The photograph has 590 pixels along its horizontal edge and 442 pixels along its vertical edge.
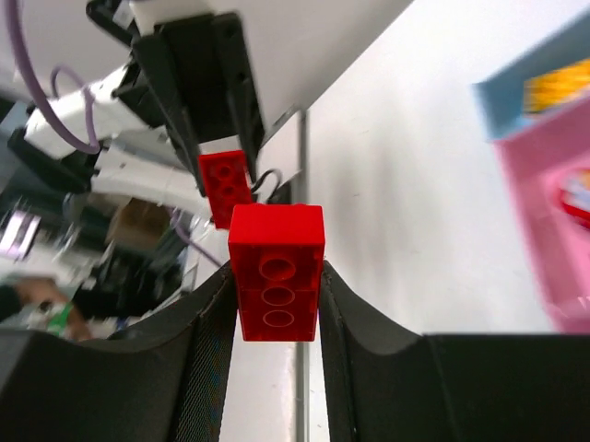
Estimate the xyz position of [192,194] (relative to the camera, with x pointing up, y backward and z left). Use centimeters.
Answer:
(5.3, -60.2, 17.2)

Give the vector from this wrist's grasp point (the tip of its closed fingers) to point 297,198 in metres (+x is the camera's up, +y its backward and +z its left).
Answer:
(0.072, -0.569, -0.010)

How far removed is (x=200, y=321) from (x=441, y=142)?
44.4 cm

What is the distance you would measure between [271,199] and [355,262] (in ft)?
1.036

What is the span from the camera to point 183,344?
0.071 meters

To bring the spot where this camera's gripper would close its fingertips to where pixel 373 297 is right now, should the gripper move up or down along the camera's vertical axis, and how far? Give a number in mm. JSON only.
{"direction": "down", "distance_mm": 75}

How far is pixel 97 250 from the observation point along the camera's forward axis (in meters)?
3.346

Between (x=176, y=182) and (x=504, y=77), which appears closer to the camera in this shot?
(x=504, y=77)

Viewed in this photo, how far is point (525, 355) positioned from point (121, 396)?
5.3 centimetres

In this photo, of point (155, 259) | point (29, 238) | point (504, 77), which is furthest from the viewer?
point (155, 259)

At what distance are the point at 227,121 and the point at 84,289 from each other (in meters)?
2.627

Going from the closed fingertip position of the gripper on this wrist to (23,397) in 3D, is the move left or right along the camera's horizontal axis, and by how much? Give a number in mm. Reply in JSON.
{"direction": "left", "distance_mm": 20}

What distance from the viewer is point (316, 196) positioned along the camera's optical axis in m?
0.657

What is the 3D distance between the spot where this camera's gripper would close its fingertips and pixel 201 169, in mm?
138

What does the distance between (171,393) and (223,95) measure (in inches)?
11.22

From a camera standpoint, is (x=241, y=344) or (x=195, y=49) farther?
(x=241, y=344)

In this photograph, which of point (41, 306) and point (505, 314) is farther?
point (41, 306)

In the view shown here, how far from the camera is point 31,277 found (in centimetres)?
111.3

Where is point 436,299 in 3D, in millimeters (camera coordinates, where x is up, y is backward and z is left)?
(-78, -385, -151)

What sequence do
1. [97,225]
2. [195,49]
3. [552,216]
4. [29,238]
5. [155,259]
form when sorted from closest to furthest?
[195,49], [552,216], [29,238], [155,259], [97,225]

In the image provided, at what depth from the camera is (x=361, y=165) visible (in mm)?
577

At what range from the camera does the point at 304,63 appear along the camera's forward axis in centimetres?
78.5

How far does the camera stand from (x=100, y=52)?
75.0cm

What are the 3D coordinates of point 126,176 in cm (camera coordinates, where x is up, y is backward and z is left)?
(7.9, -56.7, 26.6)

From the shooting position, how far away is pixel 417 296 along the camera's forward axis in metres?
0.407

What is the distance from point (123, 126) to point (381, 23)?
537 millimetres

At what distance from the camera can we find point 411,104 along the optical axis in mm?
527
